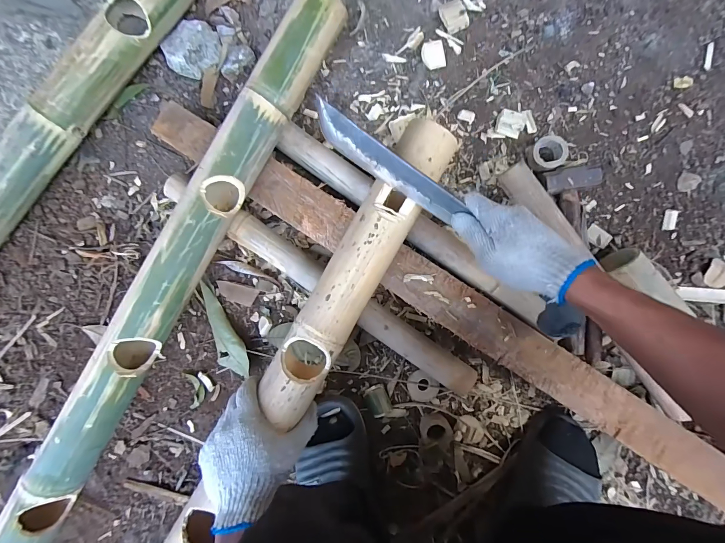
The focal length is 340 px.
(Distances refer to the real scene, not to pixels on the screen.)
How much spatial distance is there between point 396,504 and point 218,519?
28.0cm

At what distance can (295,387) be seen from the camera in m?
0.408

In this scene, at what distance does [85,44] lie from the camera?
17.21 inches

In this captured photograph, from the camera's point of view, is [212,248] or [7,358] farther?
[7,358]

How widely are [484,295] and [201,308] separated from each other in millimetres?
431

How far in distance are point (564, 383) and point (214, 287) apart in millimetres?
533

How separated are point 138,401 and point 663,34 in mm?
965

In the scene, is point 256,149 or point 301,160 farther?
point 301,160

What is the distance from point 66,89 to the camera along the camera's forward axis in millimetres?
441

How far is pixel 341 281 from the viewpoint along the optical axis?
1.337 ft

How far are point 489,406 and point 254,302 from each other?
39.9 centimetres

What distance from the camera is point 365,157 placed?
39.9 centimetres

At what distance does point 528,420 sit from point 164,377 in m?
0.572

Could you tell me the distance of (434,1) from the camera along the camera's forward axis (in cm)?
50.0

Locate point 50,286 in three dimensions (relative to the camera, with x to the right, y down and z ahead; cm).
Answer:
(-48.6, 2.3, 52.1)

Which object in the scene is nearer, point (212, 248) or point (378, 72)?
point (212, 248)

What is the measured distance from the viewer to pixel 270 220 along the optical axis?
537 millimetres

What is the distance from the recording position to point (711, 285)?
0.511 metres

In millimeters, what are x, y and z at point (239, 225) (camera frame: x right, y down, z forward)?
(-177, -67, 479)

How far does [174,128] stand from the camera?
48.2 centimetres

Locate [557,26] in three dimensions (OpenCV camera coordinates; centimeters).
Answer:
(29.3, -37.0, 50.2)
